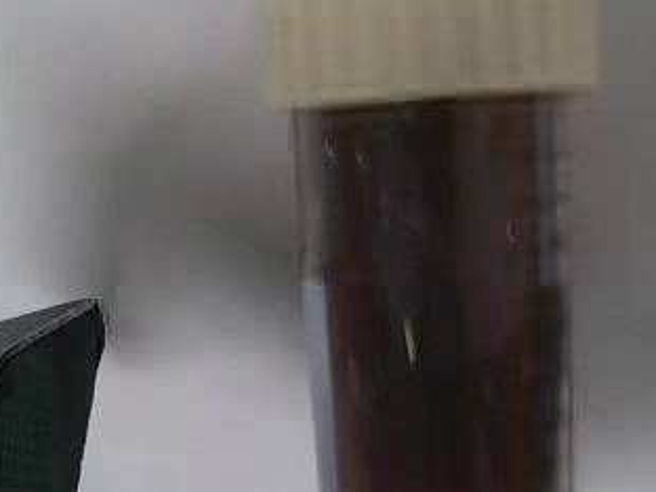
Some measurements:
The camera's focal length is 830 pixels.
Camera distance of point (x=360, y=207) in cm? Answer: 7.6
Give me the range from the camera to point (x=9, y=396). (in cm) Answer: 7.1
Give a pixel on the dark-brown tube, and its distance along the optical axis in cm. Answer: (x=438, y=379), 7.8 cm
